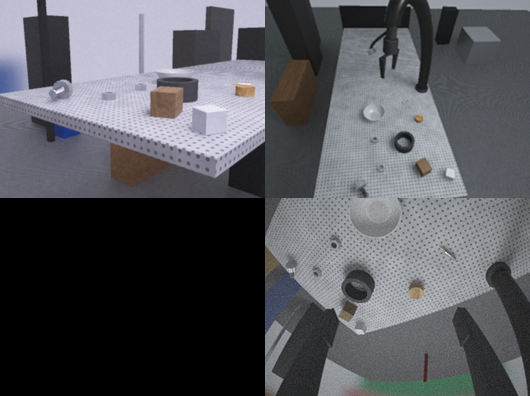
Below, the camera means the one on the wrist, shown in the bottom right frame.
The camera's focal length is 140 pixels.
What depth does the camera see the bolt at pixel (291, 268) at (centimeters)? 41.5 cm
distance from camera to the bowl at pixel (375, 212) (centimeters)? 30.3 cm
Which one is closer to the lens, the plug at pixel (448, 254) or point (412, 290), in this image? the plug at pixel (448, 254)
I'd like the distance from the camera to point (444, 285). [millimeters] 433 mm
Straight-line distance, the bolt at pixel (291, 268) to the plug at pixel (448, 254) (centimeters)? 53.0 cm
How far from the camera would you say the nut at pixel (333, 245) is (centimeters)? 37.7 cm
